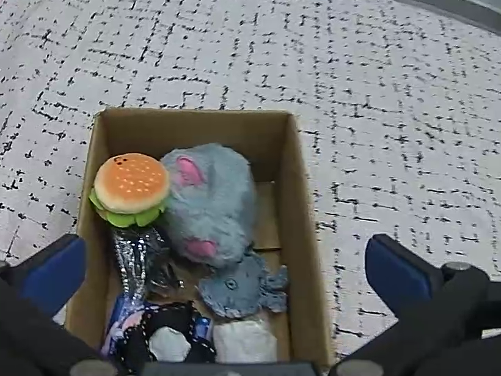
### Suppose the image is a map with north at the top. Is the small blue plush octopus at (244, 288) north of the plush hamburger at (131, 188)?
No.

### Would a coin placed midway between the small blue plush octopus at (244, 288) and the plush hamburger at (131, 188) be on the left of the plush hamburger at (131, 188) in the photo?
No.

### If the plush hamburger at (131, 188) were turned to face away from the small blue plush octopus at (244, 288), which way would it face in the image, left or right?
Left.

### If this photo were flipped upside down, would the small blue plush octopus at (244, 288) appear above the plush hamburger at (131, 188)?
Yes.

